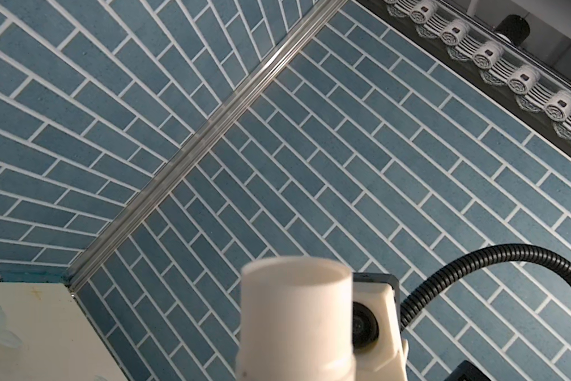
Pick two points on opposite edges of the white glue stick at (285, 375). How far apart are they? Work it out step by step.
Real span ~ 2.3 cm
Opposite edges: (237, 375), (354, 375)
Apparent span = 354 - 237 = 117 px
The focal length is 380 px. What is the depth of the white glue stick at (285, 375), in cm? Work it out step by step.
Depth = focal length * real span / apparent span = 380 * 2.3 / 117 = 7.5 cm
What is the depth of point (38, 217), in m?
0.64
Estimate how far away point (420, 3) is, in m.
0.82
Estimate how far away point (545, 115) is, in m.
0.72
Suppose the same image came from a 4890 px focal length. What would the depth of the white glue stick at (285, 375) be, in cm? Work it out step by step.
Depth = focal length * real span / apparent span = 4890 * 2.3 / 117 = 96.1 cm
